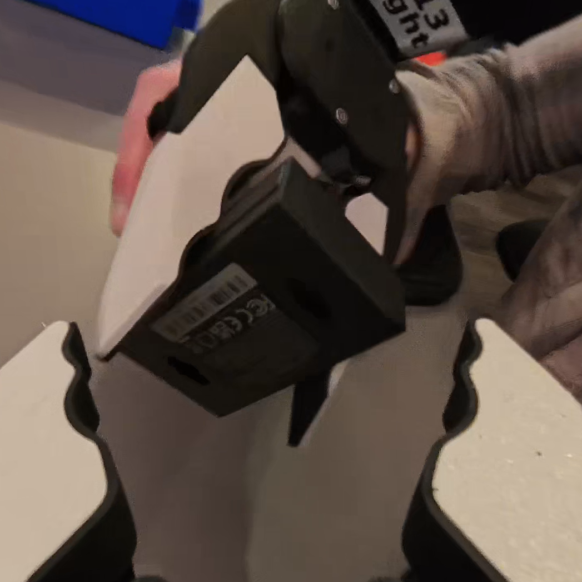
[request] Looking at this photo, is the spot at 182,197 or the spot at 454,85 farther from where the picture was taken? Answer in a sentence.
[reply] Depth comparison of the spot at 182,197 and the spot at 454,85: the farther is the spot at 454,85.
[request] Looking at this photo, is the spot at 405,248 or the black switch at 256,299 farther from where the picture was taken? Answer in a sentence.
[reply] Depth comparison of the spot at 405,248 and the black switch at 256,299: the farther is the spot at 405,248.
[request] Looking at this photo, is the spot at 128,142 or the spot at 314,193 farther from where the picture was taken? Answer in a sentence.
[reply] Depth comparison of the spot at 128,142 and the spot at 314,193: the farther is the spot at 128,142.
[request] How far off is the spot at 115,346 from whoever took this picture? Answer in a sentence.
[reply] Looking through the camera, the spot at 115,346 is about 11.5cm away.
[request] dist the black switch at 256,299 to the spot at 405,248? Answer in a sentence.
[reply] The distance of the black switch at 256,299 from the spot at 405,248 is about 26.7cm.
[request] What's the distance to the spot at 187,150 from the camera position? Tell me briefly.
[reply] The spot at 187,150 sits 12.9cm from the camera.
[request] Now find how far the spot at 314,193 is from the spot at 182,197. Answer in a sentence.
[reply] The distance of the spot at 182,197 from the spot at 314,193 is about 3.6cm.
